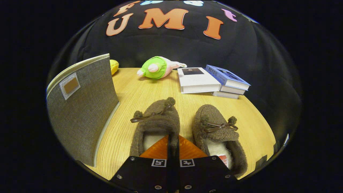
> Of pixel x=172, y=47 and pixel x=151, y=101, which one is farther from the camera?
Looks like pixel x=172, y=47.
> Of pixel x=181, y=163 and the wooden table at x=133, y=91, which one is farther from the camera?
Looks like the wooden table at x=133, y=91.
> Of the white book at x=200, y=80 and pixel x=118, y=116, which one is farther from the camera?
Looks like the white book at x=200, y=80.
> Of pixel x=129, y=106 and pixel x=148, y=95, which one is farther from the camera?
Looks like pixel x=148, y=95.
> Guess how far pixel x=154, y=94 is from the lens.
Around 311mm.
> Taking depth into account, what's the distance between the wooden table at x=133, y=91 and the white book at x=200, y=80?
Approximately 271mm.
> how far between pixel x=129, y=106 and pixel x=172, y=47
About 569mm.
